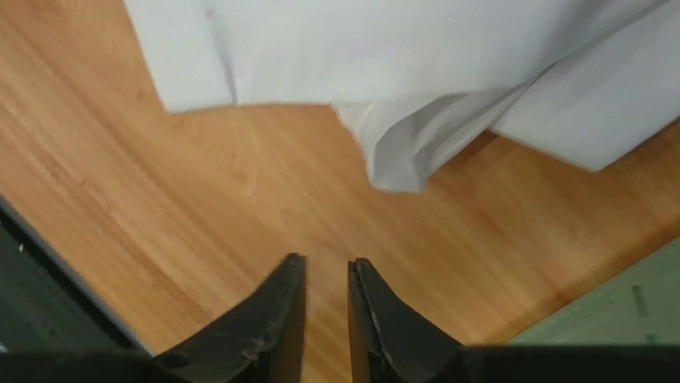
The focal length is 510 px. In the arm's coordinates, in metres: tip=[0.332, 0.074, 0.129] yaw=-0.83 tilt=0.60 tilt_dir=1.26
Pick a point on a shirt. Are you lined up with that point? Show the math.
Shirt: pixel (409, 156)
Going straight down, the gripper lands at: (405, 161)
Error right in the picture ≈ 0.012 m
Error up in the picture ≈ 0.018 m
Picture right, in the arm's axes = (cos(yaw), sin(yaw)) = (cos(-0.83), sin(-0.83)) = (0.675, -0.738)
Picture up, in the arm's axes = (-sin(yaw), cos(yaw)) = (0.738, 0.675)
Move = error right × picture right + error up × picture up = 0.012 × (0.675, -0.738) + 0.018 × (0.738, 0.675) = (0.021, 0.003) m
New position = tip + move = (0.332, 0.074) + (0.021, 0.003) = (0.353, 0.077) m
Distance to move = √(0.021² + 0.003²) = 0.021 m
Lined up (within 0.02 m)? 0.021 ≥ 0.02, so no
